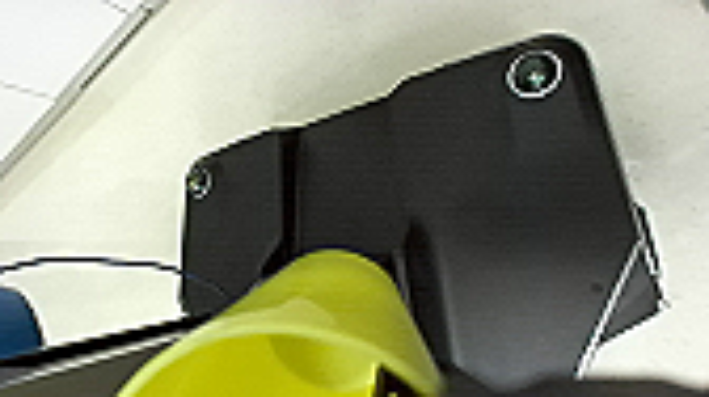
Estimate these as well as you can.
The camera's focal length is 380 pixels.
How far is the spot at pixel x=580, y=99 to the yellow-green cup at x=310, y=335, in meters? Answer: 0.419
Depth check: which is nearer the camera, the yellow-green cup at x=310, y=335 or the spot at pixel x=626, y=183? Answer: yellow-green cup at x=310, y=335
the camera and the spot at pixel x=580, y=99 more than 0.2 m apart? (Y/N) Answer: Y.
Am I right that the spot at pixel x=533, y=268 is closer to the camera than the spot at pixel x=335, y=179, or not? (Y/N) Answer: Y.
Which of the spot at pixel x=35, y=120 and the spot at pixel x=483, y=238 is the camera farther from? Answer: spot at pixel x=35, y=120
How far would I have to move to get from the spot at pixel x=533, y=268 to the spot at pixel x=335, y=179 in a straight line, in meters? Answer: 0.305
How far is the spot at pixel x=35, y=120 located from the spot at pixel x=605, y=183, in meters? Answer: 1.566
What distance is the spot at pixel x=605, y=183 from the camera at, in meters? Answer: 0.380
